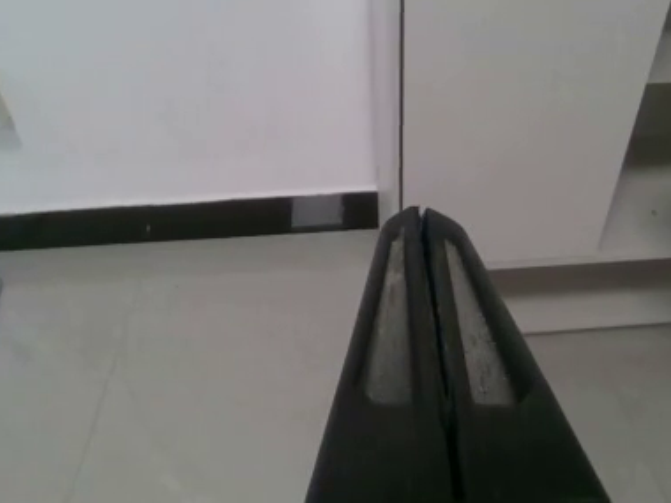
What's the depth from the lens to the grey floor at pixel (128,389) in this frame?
The image puts the grey floor at pixel (128,389) at a depth of 66.8 cm.

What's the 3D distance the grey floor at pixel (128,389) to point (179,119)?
The Euclidean distance from the grey floor at pixel (128,389) to point (179,119) measures 33.3 cm.

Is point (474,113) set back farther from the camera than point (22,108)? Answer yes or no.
no

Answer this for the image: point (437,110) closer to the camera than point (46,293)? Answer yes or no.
yes

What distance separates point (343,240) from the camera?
Relative to the camera, point (343,240) sits at a depth of 83.2 cm.

